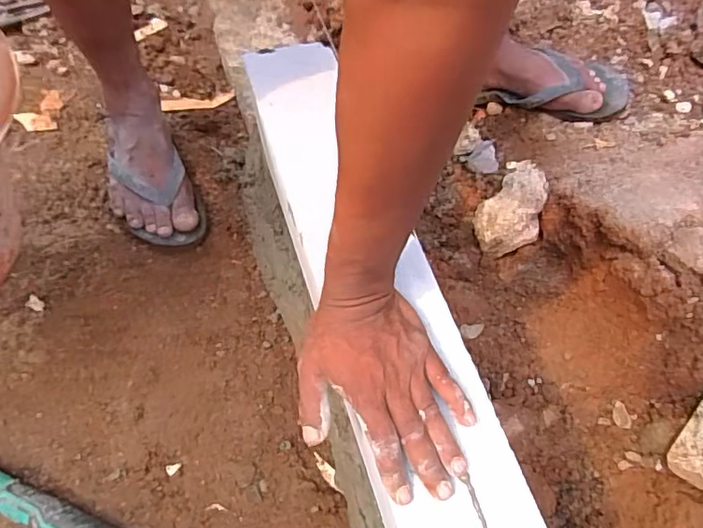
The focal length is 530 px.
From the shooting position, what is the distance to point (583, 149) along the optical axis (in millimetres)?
737

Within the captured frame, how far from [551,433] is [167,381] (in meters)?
0.456

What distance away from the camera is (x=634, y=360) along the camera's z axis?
619 millimetres

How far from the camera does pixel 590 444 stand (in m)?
0.597

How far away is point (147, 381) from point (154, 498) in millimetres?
127

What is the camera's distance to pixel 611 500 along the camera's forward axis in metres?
0.572

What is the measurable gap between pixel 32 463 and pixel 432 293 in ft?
1.494

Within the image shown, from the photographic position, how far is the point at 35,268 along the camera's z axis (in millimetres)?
695

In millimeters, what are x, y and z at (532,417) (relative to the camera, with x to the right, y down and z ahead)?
(224, 189, 631)

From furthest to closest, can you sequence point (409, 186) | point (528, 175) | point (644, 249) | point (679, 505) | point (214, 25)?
point (214, 25) → point (528, 175) → point (644, 249) → point (679, 505) → point (409, 186)

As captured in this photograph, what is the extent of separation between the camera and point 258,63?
24.22 inches

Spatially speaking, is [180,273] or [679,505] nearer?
[679,505]

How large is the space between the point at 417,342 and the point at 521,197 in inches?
14.39

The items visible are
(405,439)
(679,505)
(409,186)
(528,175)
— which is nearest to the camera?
(409,186)

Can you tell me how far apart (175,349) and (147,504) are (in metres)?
0.170

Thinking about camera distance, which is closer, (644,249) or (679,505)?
(679,505)

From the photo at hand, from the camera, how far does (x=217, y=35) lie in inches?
39.21

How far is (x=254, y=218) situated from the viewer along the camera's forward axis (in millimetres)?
740

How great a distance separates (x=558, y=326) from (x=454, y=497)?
0.386m

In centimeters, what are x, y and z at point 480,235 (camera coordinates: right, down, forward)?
(18.0, -3.8, 73.0)

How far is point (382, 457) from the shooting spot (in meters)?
0.367

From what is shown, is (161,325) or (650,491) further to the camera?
(161,325)

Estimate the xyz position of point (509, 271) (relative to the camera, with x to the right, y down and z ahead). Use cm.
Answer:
(22.3, 1.1, 73.6)
